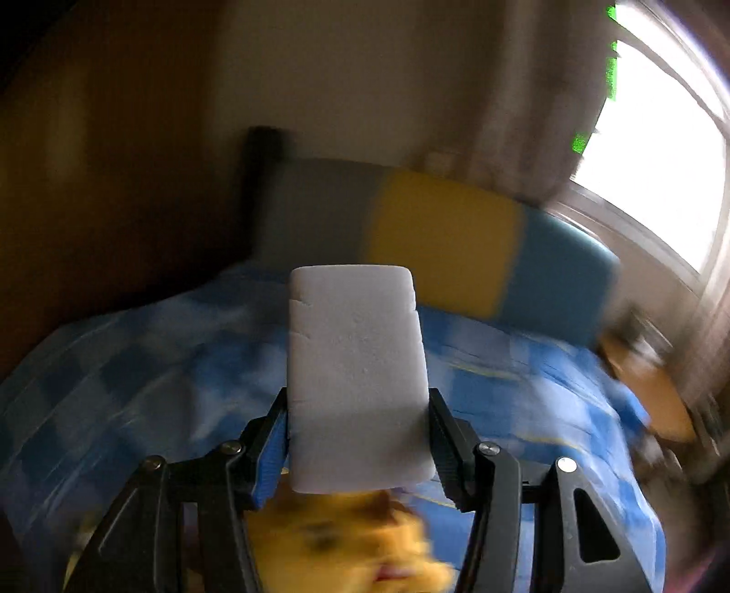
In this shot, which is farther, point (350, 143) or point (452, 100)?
point (350, 143)

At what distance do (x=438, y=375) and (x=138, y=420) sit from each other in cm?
59.6

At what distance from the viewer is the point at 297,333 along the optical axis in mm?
114

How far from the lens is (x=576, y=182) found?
0.708 meters

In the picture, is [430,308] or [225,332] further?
[430,308]

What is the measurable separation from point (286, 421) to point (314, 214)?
2.421 ft

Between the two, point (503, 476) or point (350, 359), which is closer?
point (503, 476)

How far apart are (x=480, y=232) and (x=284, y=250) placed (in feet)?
1.837

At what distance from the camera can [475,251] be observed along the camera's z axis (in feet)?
2.194

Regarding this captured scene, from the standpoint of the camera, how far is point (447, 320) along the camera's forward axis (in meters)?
0.667

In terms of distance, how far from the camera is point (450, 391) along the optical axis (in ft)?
1.781

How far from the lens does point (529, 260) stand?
633 millimetres

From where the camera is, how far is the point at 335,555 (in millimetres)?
119

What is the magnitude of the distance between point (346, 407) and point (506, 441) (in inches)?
18.18

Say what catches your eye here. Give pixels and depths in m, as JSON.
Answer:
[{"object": "white sponge block", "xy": [356, 373], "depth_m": 0.109}, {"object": "yellow plush giraffe", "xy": [346, 548], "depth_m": 0.120}]

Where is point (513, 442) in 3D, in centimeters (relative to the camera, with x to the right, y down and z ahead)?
(28.0, 22.5, 41.8)

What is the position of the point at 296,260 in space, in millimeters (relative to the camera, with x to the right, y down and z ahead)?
(-183, -171, 799)

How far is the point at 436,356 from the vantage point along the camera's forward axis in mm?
597
